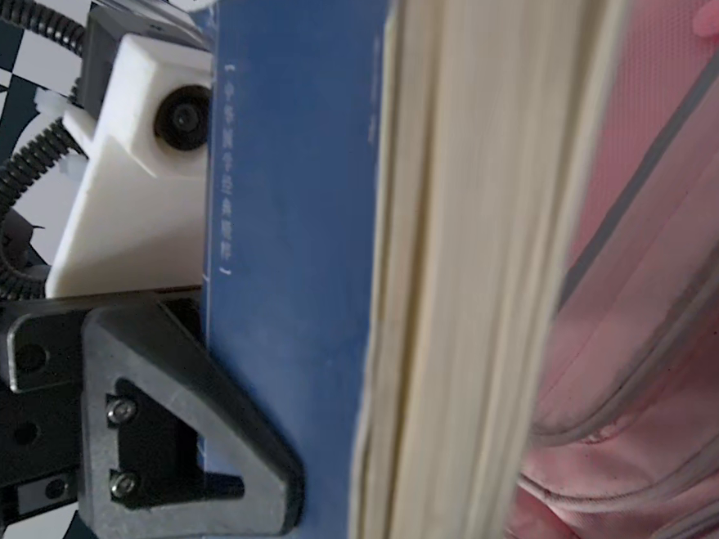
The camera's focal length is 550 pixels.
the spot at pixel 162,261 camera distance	18 cm
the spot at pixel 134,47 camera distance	14 cm
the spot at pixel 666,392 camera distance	20 cm
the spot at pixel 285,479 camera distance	12 cm
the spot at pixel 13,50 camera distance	71 cm
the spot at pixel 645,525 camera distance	19 cm
